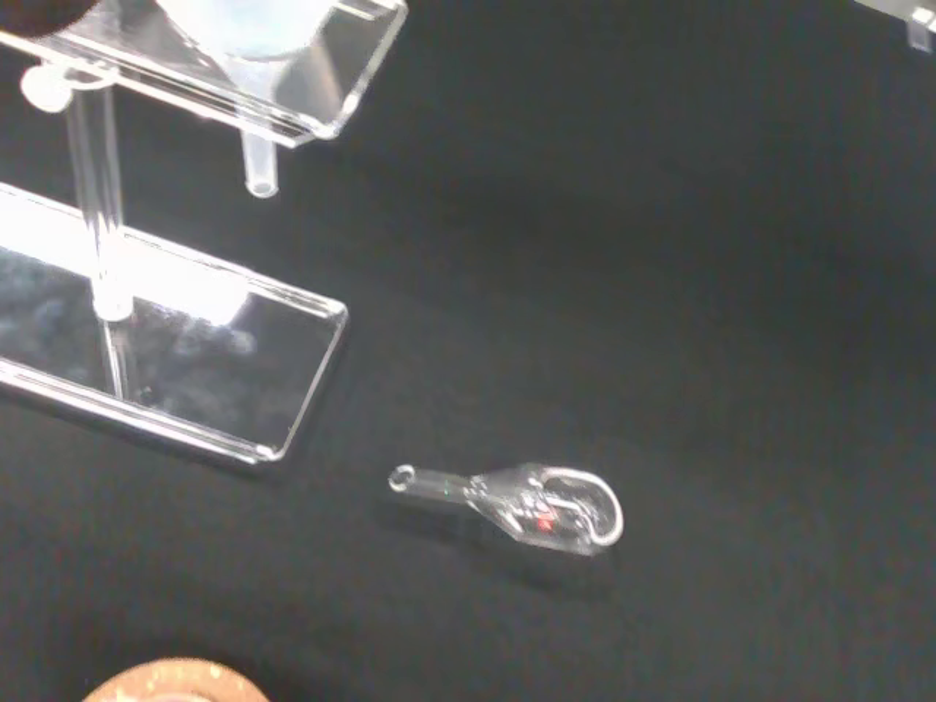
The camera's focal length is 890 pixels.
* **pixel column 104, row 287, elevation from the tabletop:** 3 cm
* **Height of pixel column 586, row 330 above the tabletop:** 0 cm
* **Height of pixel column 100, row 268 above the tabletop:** 4 cm
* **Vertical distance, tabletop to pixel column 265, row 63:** 19 cm
